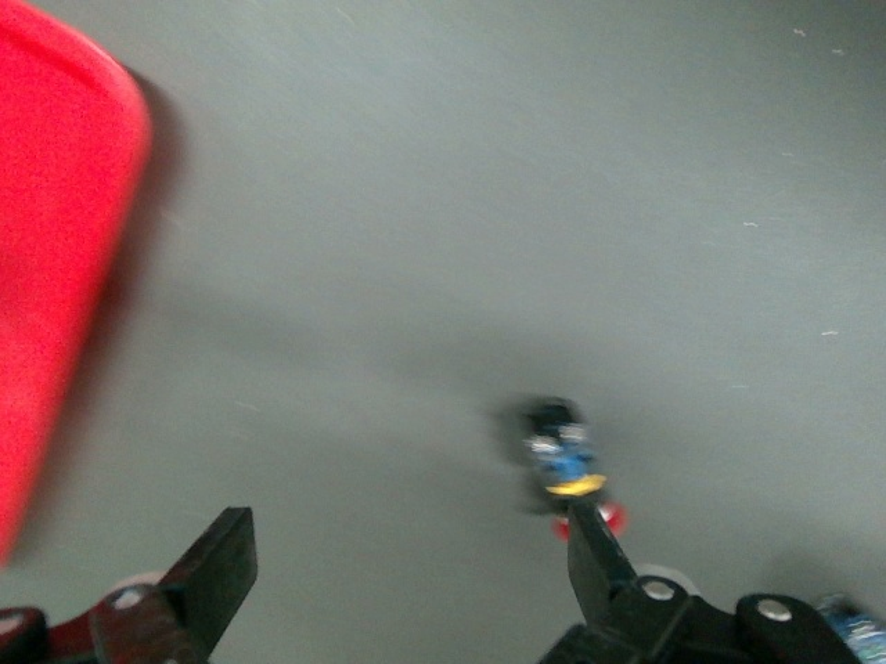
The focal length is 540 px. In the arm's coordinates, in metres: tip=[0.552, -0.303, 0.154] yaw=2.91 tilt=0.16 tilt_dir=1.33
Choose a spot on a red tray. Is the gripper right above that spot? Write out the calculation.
Red tray: at (75, 125)
Spot straight below the gripper: (430, 376)
Error right in the picture ≈ -0.183 m
Error up in the picture ≈ 0.144 m
Picture right, in the arm's axes = (cos(yaw), sin(yaw)) = (cos(2.91), sin(2.91)) = (-0.973, 0.230)
Picture up, in the arm's axes = (-sin(yaw), cos(yaw)) = (-0.230, -0.973)
Move = error right × picture right + error up × picture up = -0.183 × (-0.973, 0.230) + 0.144 × (-0.230, -0.973) = (0.145, -0.182) m
Target = tip + move = (0.552, -0.303) + (0.145, -0.182) = (0.697, -0.485) m
Length of the move = √(0.145² + (-0.182)²) = 0.233 m
Lined up (within 0.02 m)? 0.233 ≥ 0.02, so no
